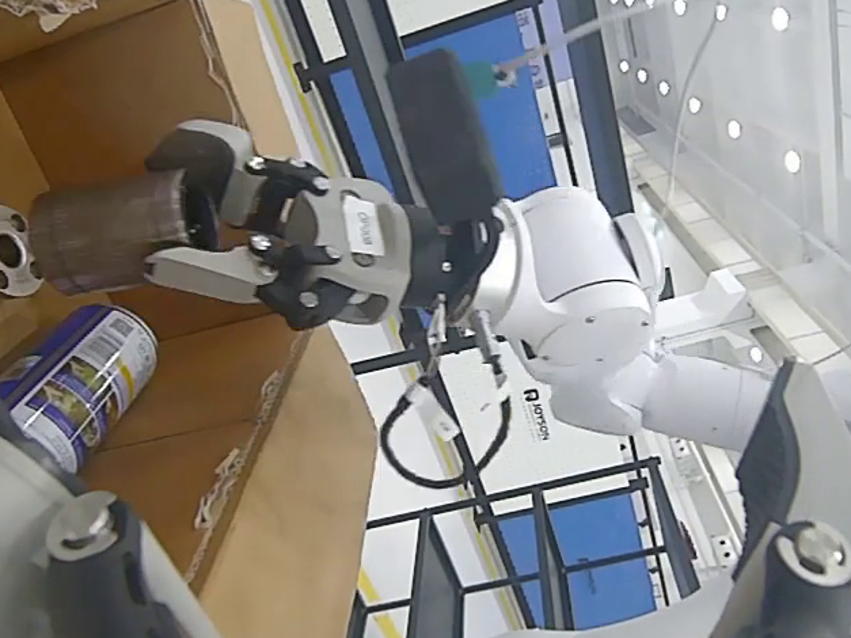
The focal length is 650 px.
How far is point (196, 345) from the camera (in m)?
0.47
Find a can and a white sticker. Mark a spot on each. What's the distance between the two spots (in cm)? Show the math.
Can: at (83, 373), depth ≈ 35.9 cm
White sticker: at (360, 215), depth ≈ 33.9 cm
Difference in the image plane ≈ 18.0 cm
Depth difference = 35.9 - 33.9 = 2.0 cm
Total distance = √(difference in the image plane² + depth difference²) = √(18.0² + 2.0²) = 18.1 cm
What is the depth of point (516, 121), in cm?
304.2
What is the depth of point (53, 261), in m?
0.29
